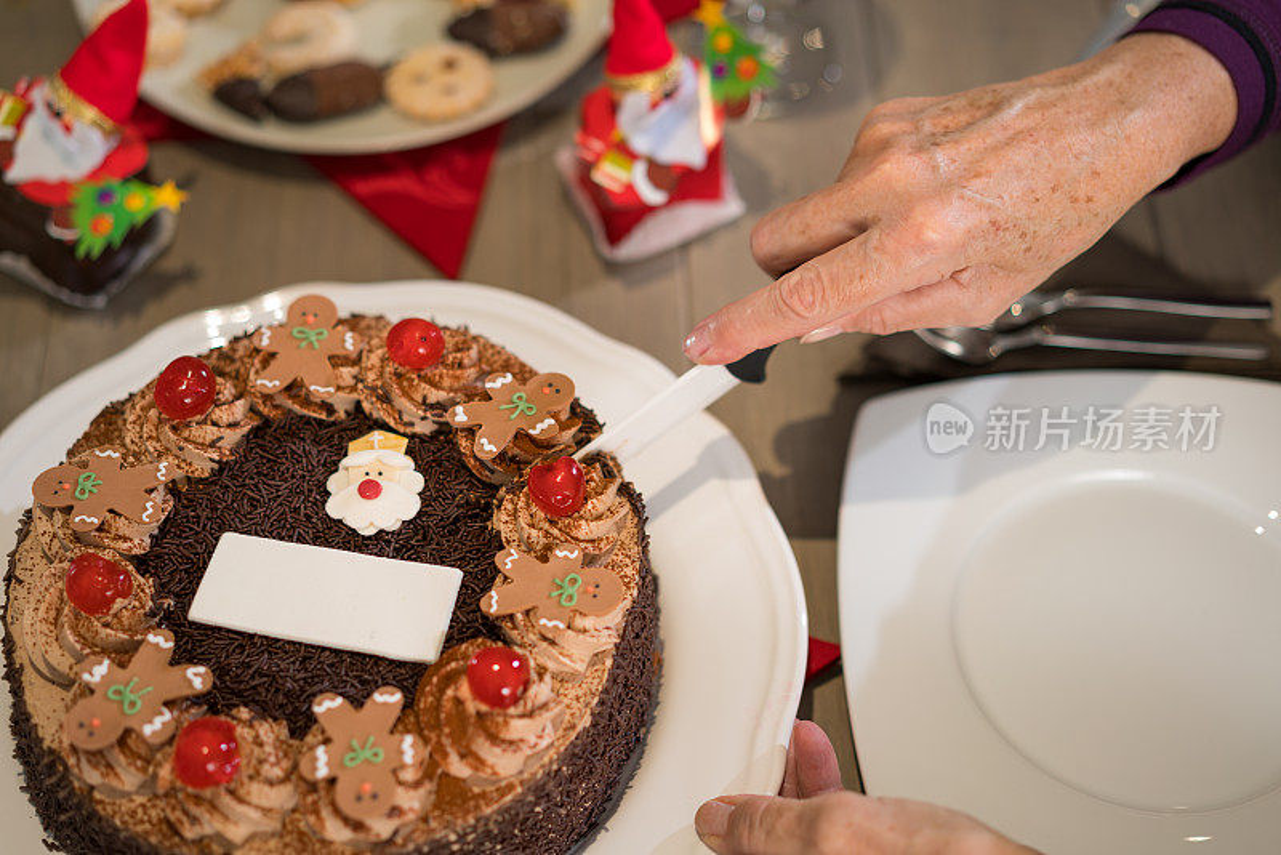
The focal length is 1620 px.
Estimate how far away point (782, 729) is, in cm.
63.1
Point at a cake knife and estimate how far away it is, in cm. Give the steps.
Pixel: (678, 405)
Edge pixels: (575, 458), (774, 346)
Size in the image = √((774 − 575)² + (458 − 346)²) = 228 px
True size ≈ 9.1 cm
Distance = focal length × true size / size in the image = 1620 × 9.1 / 228 = 64.7 cm
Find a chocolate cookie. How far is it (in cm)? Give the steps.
Pixel: (327, 92)
Edge pixels: (268, 103), (381, 80)
Size in the image = √((381 − 268)² + (103 − 80)²) = 115 px
True size ≈ 5.9 cm
Distance = focal length × true size / size in the image = 1620 × 5.9 / 115 = 83.1 cm
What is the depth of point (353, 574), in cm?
61.9
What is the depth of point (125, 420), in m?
0.652
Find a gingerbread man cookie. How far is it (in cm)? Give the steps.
Pixel: (133, 695)
Edge pixels: (68, 735), (199, 665)
Size in the image = √((199 − 68)² + (735 − 665)²) = 149 px
True size ≈ 5.3 cm
Distance = focal length × true size / size in the image = 1620 × 5.3 / 149 = 57.6 cm
